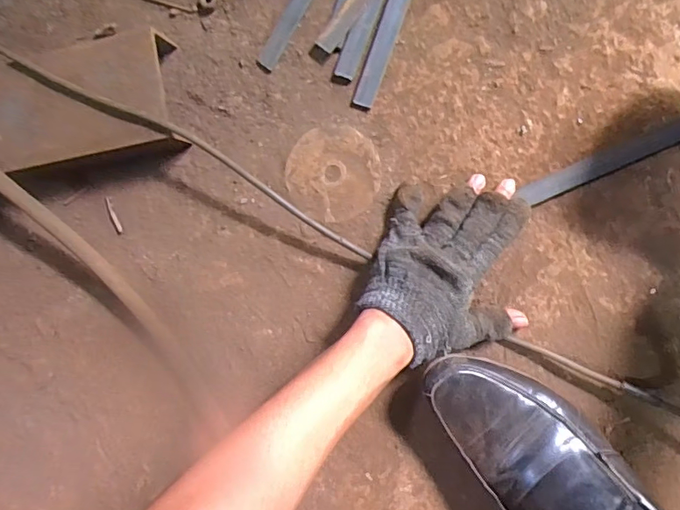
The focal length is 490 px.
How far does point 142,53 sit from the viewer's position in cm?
46.6

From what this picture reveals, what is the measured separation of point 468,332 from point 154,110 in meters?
0.34

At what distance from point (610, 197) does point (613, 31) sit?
0.14m

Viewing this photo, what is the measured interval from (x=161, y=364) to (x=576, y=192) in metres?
0.45

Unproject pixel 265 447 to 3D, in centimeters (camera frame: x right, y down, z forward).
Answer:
(-4.6, 11.8, 30.6)

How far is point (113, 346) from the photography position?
1.803 feet

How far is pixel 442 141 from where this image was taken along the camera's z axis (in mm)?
451

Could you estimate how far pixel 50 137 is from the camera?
1.657 ft

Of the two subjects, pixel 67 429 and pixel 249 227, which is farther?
pixel 67 429

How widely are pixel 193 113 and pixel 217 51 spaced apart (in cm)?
6.6

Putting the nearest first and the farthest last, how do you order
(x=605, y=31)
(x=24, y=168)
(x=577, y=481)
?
(x=577, y=481) < (x=605, y=31) < (x=24, y=168)

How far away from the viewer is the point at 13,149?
0.52 meters

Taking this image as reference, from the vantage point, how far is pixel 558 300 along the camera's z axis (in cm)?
43.8

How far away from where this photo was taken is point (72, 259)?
54.2 centimetres

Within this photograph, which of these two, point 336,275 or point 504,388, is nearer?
point 504,388

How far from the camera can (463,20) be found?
1.450ft

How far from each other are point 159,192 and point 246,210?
10.3 cm

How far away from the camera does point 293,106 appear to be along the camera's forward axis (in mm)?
482

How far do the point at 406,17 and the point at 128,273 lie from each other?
37.4 cm

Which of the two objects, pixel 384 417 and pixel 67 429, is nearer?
pixel 384 417

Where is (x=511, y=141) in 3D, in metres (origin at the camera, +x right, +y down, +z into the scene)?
(0.154, -0.102, 0.438)

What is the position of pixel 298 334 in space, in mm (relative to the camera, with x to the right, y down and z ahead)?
(-40, 78, 488)

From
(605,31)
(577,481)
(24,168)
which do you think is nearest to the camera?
(577,481)
